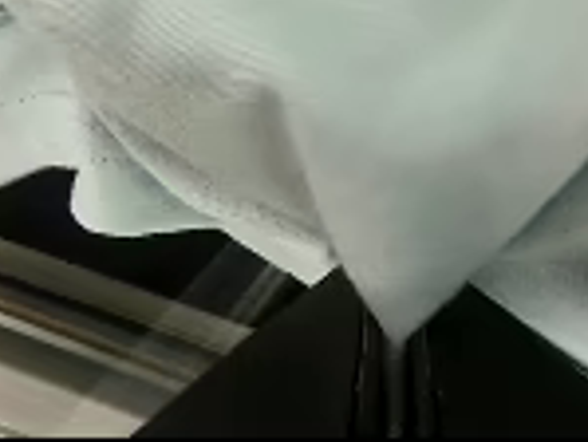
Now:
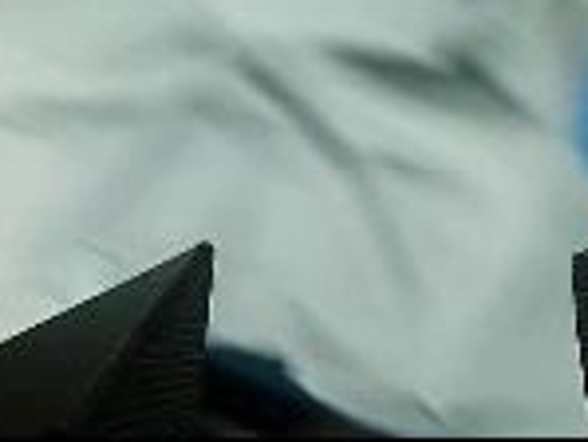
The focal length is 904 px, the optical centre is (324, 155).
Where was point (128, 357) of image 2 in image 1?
on the gripper
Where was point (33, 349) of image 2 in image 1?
on the gripper
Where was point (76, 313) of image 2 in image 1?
on the gripper
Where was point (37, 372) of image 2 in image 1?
on the gripper
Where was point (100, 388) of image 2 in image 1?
on the gripper
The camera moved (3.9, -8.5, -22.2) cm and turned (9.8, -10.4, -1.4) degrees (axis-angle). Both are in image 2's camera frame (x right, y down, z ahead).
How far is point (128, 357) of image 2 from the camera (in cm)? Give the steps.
Same point in image 1: it moves with the camera, so can't triangulate
Estimated depth ≈ 13.2 cm
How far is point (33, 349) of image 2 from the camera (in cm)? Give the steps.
Same point in image 1: it moves with the camera, so can't triangulate
Estimated depth ≈ 12.5 cm
